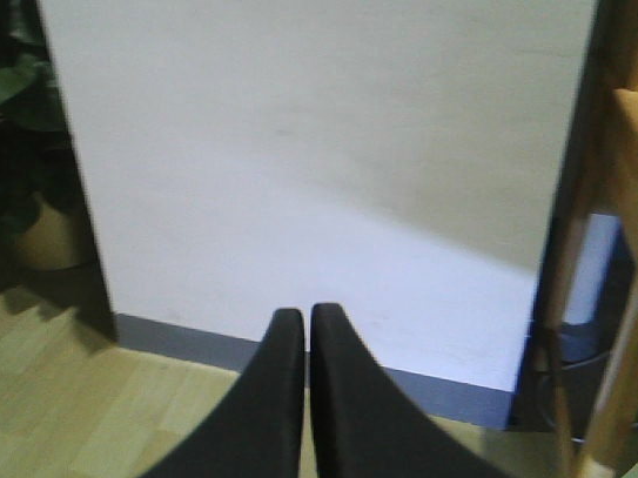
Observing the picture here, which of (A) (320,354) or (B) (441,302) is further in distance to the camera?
(B) (441,302)

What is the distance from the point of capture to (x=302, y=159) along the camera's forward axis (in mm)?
1023

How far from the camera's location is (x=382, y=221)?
3.448 feet

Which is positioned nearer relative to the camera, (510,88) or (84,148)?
(510,88)

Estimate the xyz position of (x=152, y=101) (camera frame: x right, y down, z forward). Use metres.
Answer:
(-0.301, -0.248, 1.036)

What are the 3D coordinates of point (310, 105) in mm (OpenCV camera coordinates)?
(-13, -224, 962)

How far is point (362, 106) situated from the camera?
0.939 m

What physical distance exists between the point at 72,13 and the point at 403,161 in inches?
24.53

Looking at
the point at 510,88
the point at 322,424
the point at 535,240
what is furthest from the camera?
the point at 535,240

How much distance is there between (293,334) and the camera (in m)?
0.104

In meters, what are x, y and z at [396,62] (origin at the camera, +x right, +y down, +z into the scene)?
(0.120, -0.271, 0.887)

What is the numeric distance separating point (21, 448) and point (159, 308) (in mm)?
378

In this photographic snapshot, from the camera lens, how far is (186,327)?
4.409ft

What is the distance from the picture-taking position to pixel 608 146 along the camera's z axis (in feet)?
2.901

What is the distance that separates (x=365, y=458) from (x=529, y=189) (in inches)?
37.27

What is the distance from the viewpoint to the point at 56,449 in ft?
3.933

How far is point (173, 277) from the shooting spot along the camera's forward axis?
1.270 meters

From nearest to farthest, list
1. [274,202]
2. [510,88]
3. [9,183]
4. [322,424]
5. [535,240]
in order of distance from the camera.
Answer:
[322,424]
[510,88]
[535,240]
[274,202]
[9,183]

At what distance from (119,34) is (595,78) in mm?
810

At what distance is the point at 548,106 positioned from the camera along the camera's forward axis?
86.9cm

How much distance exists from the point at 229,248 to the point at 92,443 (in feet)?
1.587

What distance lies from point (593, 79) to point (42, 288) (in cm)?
143.9
